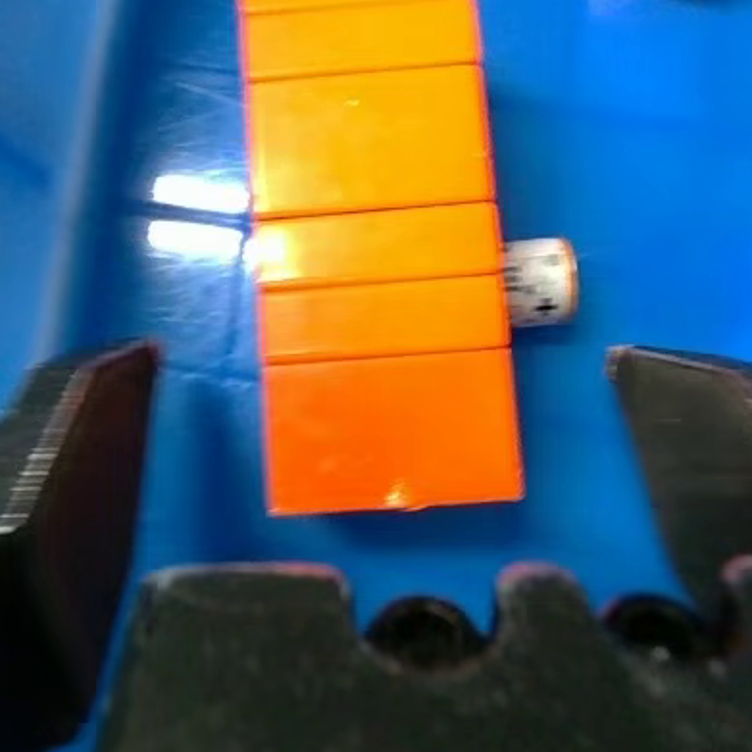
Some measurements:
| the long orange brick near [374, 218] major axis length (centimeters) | 3 |
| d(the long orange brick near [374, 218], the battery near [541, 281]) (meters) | 0.03 |
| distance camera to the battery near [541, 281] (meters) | 0.11 |
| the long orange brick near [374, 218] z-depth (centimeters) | 9 |
